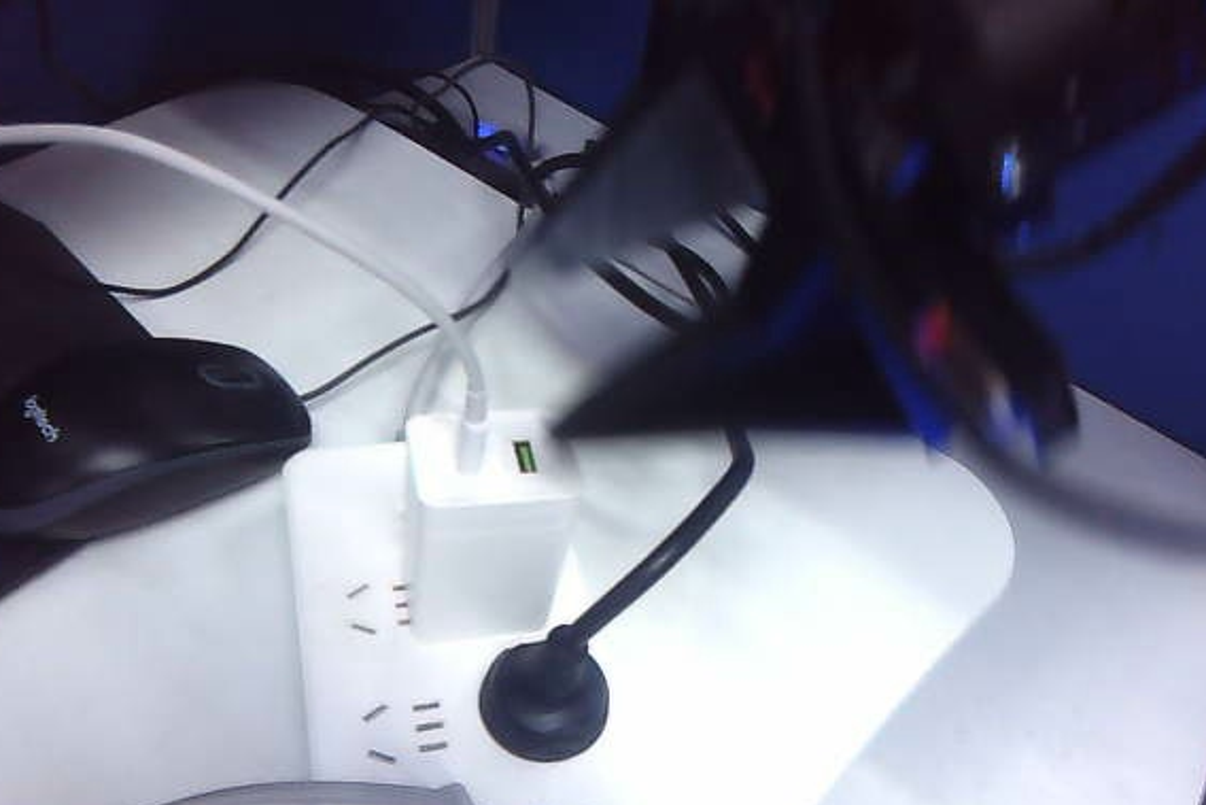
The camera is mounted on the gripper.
> Is the charger @ (487, 532) more than 2 centimetres in width?
(1) No
(2) Yes
2
> How much jaw opening does the glossy round black plug @ (544, 691) require?
(1) 3.6 centimetres
(2) 1.7 centimetres
(3) 7.7 centimetres
1
> The glossy round black plug @ (544, 691) to the charger @ (487, 532), how far?
(1) 1.5 centimetres
(2) 2.8 centimetres
(3) 5.0 centimetres
(4) 0.9 centimetres
3
